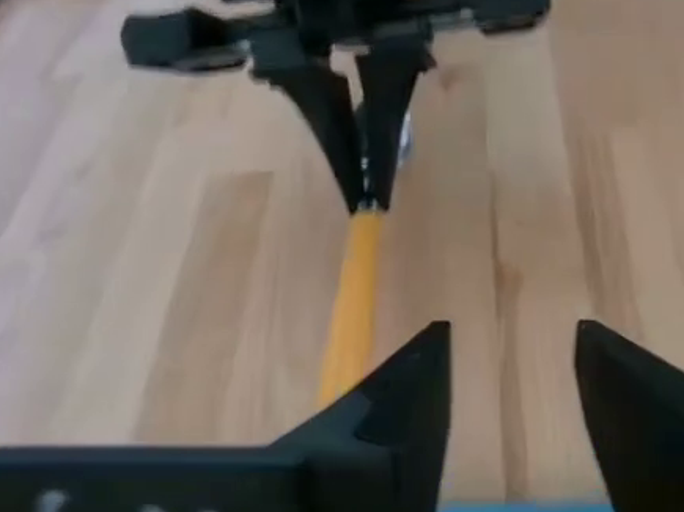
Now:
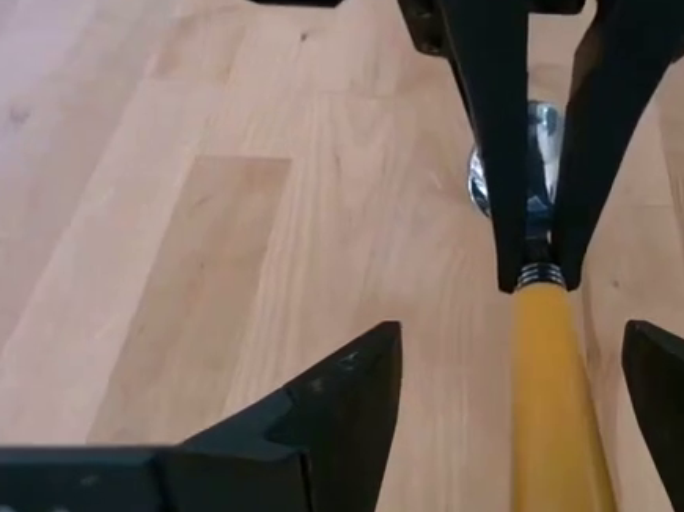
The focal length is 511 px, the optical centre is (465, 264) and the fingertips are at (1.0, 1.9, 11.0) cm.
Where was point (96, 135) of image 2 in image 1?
[135, 178]
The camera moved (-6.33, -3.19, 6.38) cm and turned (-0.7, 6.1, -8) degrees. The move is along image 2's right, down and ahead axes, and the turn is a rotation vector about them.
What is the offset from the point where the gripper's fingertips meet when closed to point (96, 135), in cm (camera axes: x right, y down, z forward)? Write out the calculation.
In image 1: (135, 178)
Lens distortion: small
Corrected for the turn = (135, 178) rotated by (0.7, -6.1, 8) degrees = (68, 112)
Parallax in x = 68 − 96 = -28 px
Pixels from centre = 68 − 465 = -397 px
Depth = (focal length × move right − pixels from centre × move ahead) ÷ parallax = (511 × (-6.33) − (-397) × 6.38) ÷ (-28) = (-3234.63 − (-2532.86)) ÷ (-28) = -701.77 ÷ (-28) = 25.1 cm
Right of the camera ≈ -18.4 cm
Down from the camera ≈ -6.4 cm
From the fingertips = (right, down, depth) − fingertips = (-18.4, -6.4, 25.1) − (1.0, 1.9, 11.0) = (-19.4, -8.3, 14.1) cm
Is that point where the fingertips would close? no
